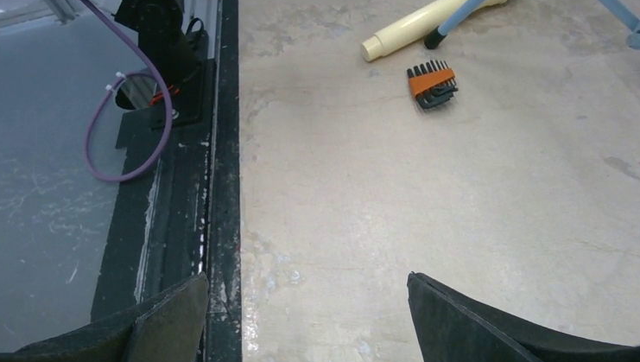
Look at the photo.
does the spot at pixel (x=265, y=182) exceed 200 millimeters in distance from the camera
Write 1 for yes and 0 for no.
1

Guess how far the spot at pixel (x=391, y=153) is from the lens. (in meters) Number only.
0.410

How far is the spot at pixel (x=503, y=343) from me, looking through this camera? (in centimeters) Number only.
7.5

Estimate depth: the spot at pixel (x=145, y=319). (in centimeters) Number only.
8.9

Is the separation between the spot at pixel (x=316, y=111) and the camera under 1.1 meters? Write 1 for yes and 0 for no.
1

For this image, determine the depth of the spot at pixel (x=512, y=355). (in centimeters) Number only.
7.1

